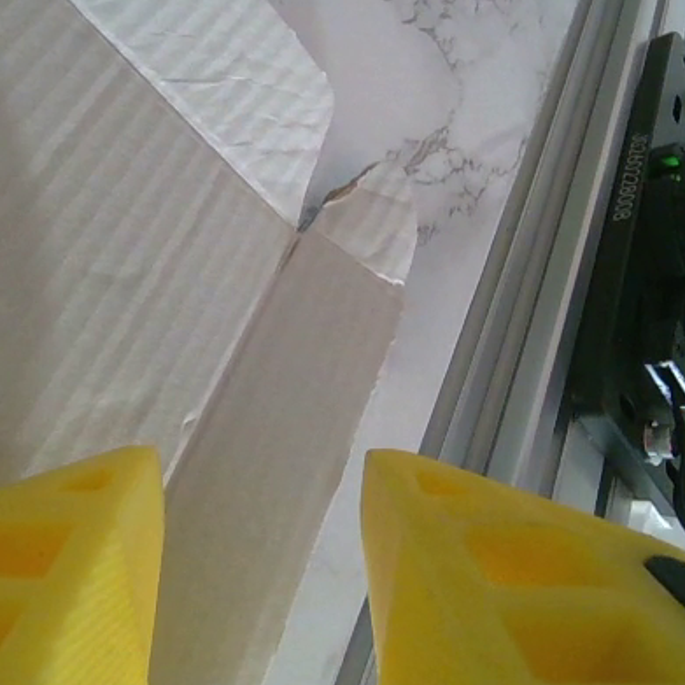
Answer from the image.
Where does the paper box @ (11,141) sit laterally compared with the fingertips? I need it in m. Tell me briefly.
0.04 m left, approximately.
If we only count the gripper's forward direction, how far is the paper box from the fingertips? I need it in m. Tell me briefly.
Around 0.03 m to go.
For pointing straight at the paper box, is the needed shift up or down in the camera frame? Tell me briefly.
Up in the wrist-cam view.
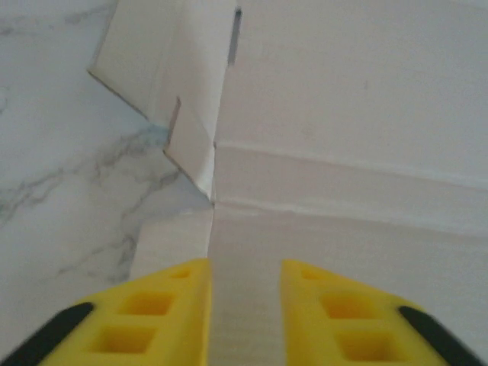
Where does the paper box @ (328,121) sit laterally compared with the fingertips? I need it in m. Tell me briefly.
0.04 m right, approximately.
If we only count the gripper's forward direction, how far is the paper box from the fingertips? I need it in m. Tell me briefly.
Around 0.07 m to go.
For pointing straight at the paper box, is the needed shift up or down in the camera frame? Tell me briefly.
Up in the wrist-cam view.
